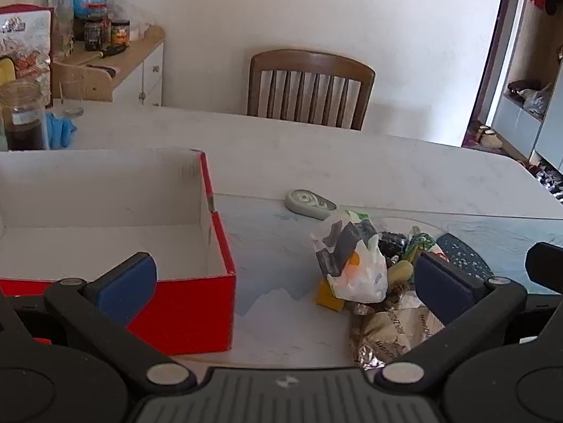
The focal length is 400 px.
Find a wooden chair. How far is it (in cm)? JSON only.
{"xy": [308, 85], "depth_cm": 143.2}
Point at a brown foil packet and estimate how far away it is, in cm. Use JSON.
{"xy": [384, 331], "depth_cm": 34.7}
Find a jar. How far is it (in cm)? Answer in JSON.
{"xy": [22, 119], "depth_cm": 40.0}
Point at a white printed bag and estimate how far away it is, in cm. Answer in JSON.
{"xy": [350, 257], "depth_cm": 38.7}
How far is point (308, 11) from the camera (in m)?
1.361
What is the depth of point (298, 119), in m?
1.478
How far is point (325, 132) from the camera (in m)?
0.831
